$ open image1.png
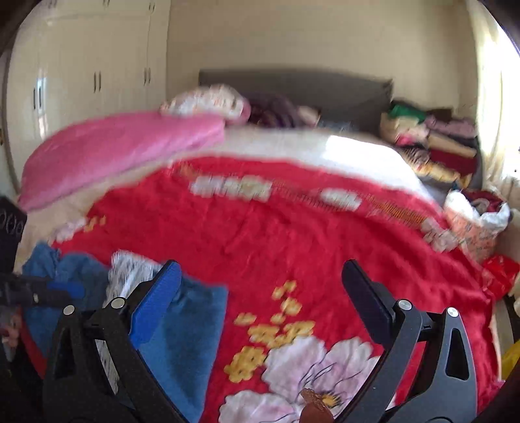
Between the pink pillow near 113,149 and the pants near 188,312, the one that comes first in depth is the pants.
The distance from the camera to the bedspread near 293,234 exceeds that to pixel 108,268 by 114mm.
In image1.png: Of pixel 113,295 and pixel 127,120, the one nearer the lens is pixel 113,295.
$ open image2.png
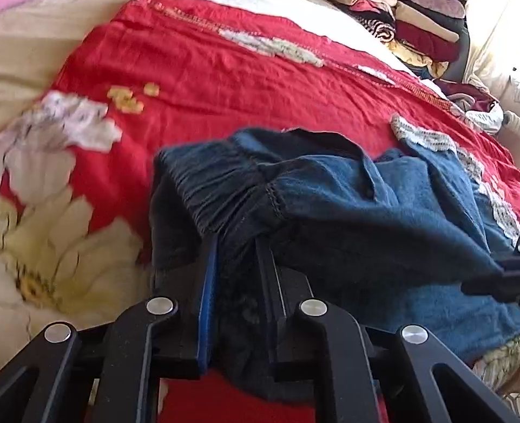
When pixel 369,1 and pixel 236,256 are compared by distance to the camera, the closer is pixel 236,256.
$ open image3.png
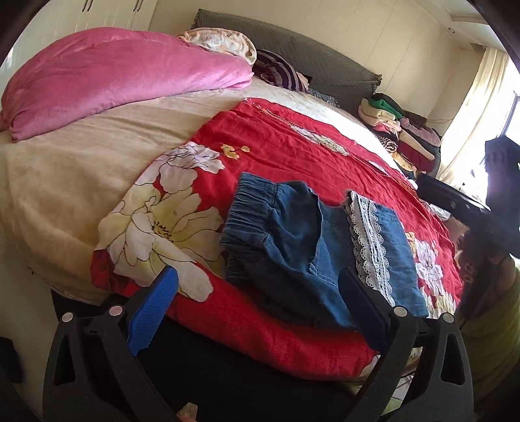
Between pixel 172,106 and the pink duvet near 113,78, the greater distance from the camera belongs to pixel 172,106.
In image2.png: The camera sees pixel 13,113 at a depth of 217mm.
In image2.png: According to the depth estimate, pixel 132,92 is 279mm from the camera.
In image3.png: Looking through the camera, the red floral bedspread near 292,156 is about 387mm away.
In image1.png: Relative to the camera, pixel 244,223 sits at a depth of 356mm.
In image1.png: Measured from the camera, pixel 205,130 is 874mm away.
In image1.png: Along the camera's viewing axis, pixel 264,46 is 1735mm out.
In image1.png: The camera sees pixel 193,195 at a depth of 430mm.
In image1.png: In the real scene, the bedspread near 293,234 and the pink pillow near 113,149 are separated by 693mm, point to point.
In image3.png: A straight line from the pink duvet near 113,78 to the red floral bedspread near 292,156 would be 459mm long.
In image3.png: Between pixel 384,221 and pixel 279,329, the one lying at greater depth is pixel 384,221.
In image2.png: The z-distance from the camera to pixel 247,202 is 119mm.
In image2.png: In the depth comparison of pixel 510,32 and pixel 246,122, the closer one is pixel 246,122.
